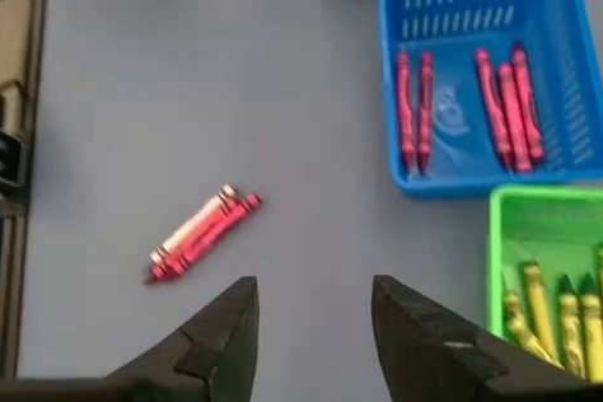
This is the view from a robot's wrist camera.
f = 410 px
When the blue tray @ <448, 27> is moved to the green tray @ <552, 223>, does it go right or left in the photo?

right

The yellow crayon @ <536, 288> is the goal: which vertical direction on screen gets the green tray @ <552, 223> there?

down

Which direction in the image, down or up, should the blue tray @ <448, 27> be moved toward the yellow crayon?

down

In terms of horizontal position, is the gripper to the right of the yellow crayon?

no

